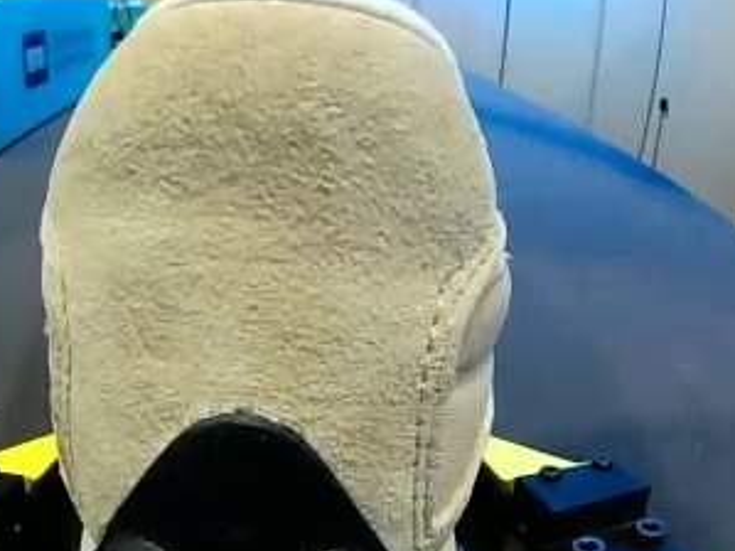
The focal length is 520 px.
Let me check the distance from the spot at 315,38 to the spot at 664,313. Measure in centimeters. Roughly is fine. Approximately 25 centimeters
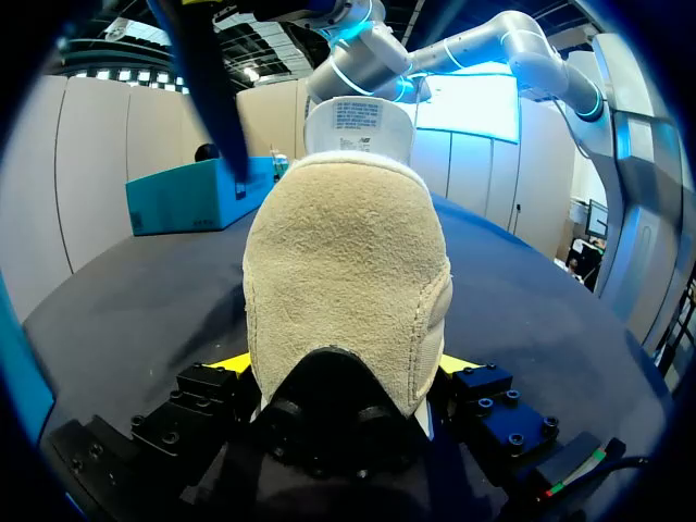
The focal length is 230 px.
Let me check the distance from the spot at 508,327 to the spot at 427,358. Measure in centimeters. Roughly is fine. Approximately 15 centimeters
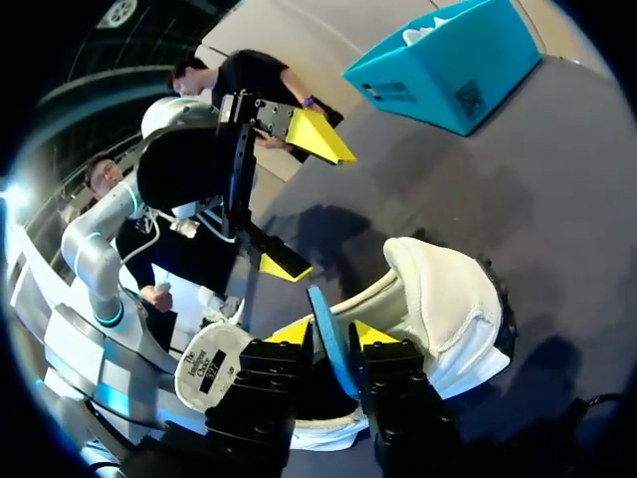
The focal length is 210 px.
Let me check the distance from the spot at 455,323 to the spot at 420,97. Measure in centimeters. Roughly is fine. Approximately 30 centimeters
